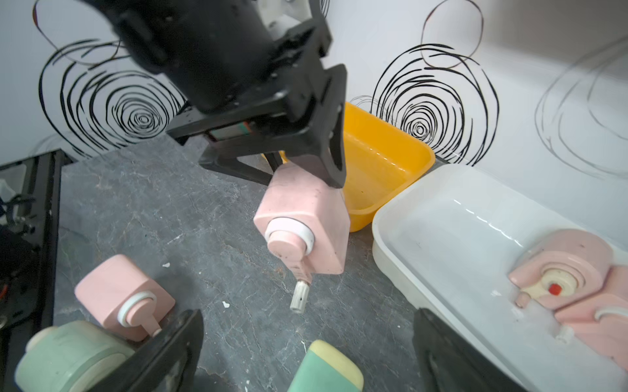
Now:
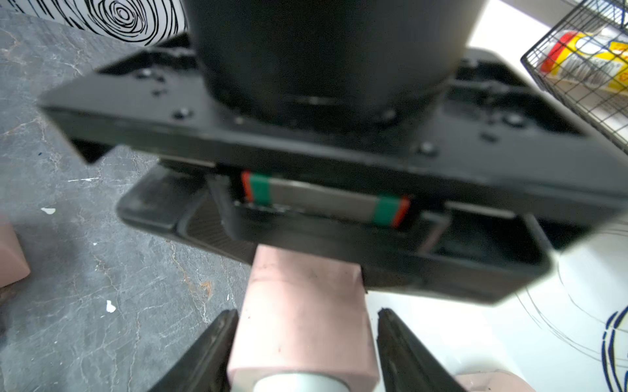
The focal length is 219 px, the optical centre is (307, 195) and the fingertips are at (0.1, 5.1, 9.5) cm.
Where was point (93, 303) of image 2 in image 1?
[215, 306]
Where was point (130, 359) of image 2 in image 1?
[251, 329]
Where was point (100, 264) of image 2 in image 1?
[208, 283]
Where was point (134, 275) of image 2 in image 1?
[231, 281]
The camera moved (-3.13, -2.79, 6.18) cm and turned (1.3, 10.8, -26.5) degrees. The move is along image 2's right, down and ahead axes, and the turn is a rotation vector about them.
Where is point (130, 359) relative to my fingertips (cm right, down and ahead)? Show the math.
In image 1: (251, 329)
Lens distortion: small
Without the rotation = (251, 329) rotated by (-1.3, -10.8, 26.5) degrees = (141, 296)
Parallax in y = 296 - 359 = -63 px
Pixels from centre = 296 - 195 = 101 px
Depth = (focal length * move down - pixels from centre * move ahead) / parallax = (219 * (-2.79) - 101 * 6.18) / (-63) = (-611.01 - 624.18) / (-63) = -1235.19 / (-63) = 19.6 cm
Right of the camera ~ -15.8 cm
Down from the camera ~ 13.7 cm
From the fingertips = (right, down, depth) - fingertips = (-15.8, 13.7, 19.6) - (0.1, 5.1, 9.5) = (-15.9, 8.6, 10.1) cm
Between the fingers? no
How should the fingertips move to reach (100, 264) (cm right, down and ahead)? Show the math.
In image 1: (208, 283)
Lens distortion: small, but non-square pixels can throw off triangulation
Depth by eye ~ 21.7 cm
Right of the camera ~ -20.5 cm
Down from the camera ~ 6.5 cm
From the fingertips = (right, down, depth) - fingertips = (-20.5, 6.5, 21.7) - (0.1, 5.1, 9.5) = (-20.6, 1.4, 12.2) cm
Between the fingers? no
